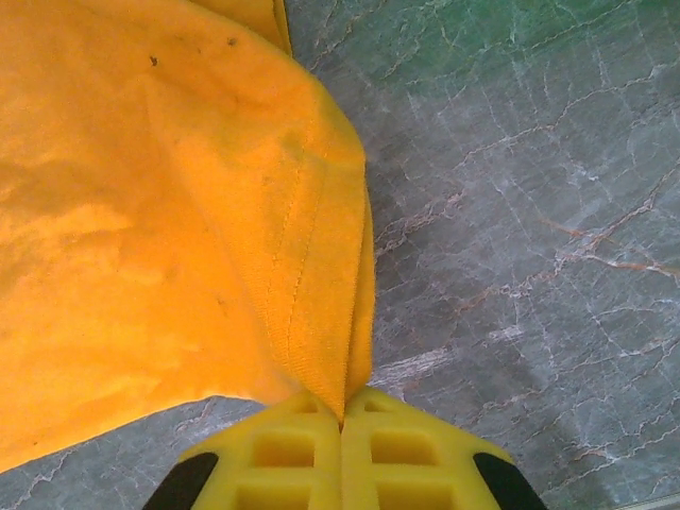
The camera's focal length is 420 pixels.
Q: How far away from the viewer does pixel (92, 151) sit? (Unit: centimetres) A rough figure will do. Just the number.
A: 20
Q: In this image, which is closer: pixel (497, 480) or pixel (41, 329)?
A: pixel (497, 480)
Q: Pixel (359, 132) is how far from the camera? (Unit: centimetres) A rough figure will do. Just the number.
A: 19
